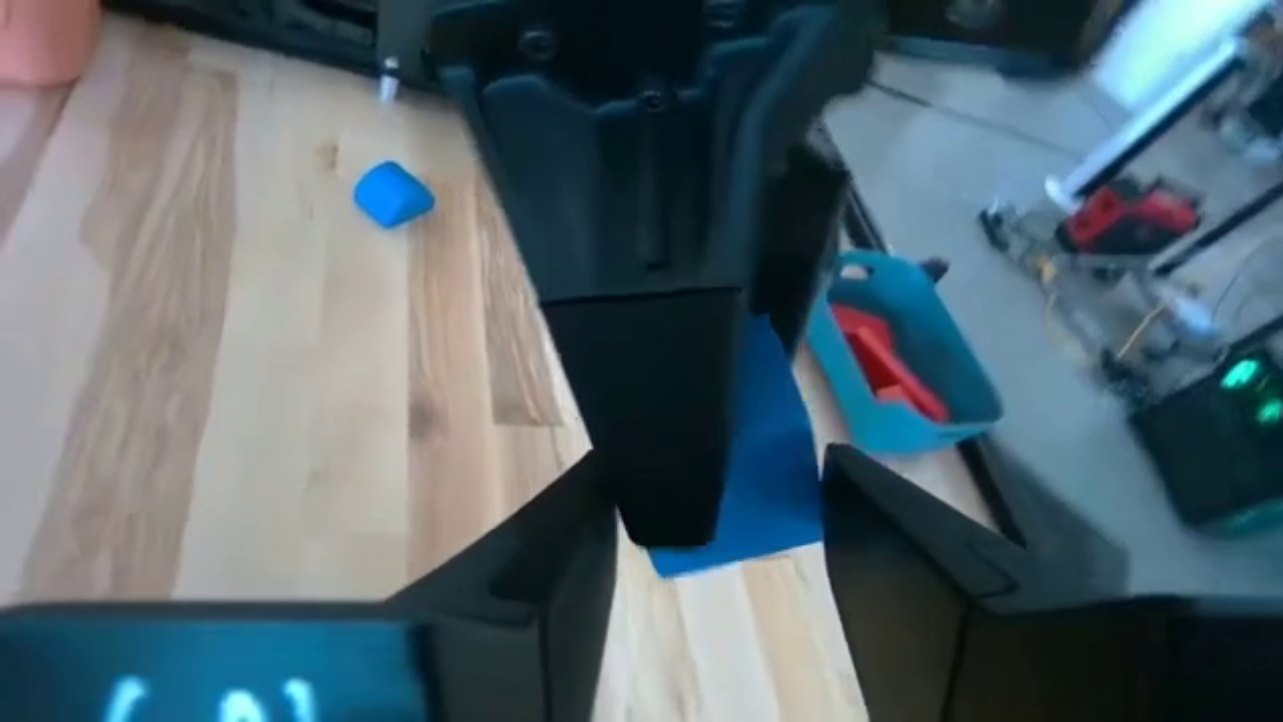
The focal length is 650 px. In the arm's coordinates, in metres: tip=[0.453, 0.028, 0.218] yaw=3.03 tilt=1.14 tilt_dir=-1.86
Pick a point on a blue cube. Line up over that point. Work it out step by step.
Blue cube: at (393, 195)
Going straight down, the gripper lands: below the picture
Gap right in the picture ≈ -0.107 m
Gap up in the picture ≈ 0.282 m
Picture right, in the arm's axes = (cos(yaw), sin(yaw)) = (cos(3.03), sin(3.03)) = (-0.994, 0.111)
Picture up, in the arm's axes = (-sin(yaw), cos(yaw)) = (-0.111, -0.994)
Move = gap right × picture right + gap up × picture up = -0.107 × (-0.994, 0.111) + 0.282 × (-0.111, -0.994) = (0.075, -0.292) m
Target = tip + move = (0.453, 0.028) + (0.075, -0.292) = (0.528, -0.264) m
Distance to move = √(0.075² + (-0.292)²) = 0.301 m
Already lined up (within 0.02 m)? 0.301 ≥ 0.02, so no
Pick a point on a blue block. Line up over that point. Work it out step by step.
Blue block: at (778, 482)
Going straight down, the gripper lands: below the picture
Gap right in the picture ≈ 0.007 m
Gap up in the picture ≈ -0.006 m (measured in the arm's xy plane; from this camera angle, the point appears above the landing spot)
Picture right, in the arm's axes = (cos(yaw), sin(yaw)) = (cos(3.03), sin(3.03)) = (-0.994, 0.111)
Picture up, in the arm's axes = (-sin(yaw), cos(yaw)) = (-0.111, -0.994)
Move = gap right × picture right + gap up × picture up = 0.007 × (-0.994, 0.111) + (-0.006) × (-0.111, -0.994) = (-0.006, 0.007) m
Target = tip + move = (0.453, 0.028) + (-0.006, 0.007) = (0.447, 0.035) m
Distance to move = √((-0.006)² + 0.007²) = 0.009 m
Already lined up (within 0.02 m)? 0.009 < 0.02, so yes
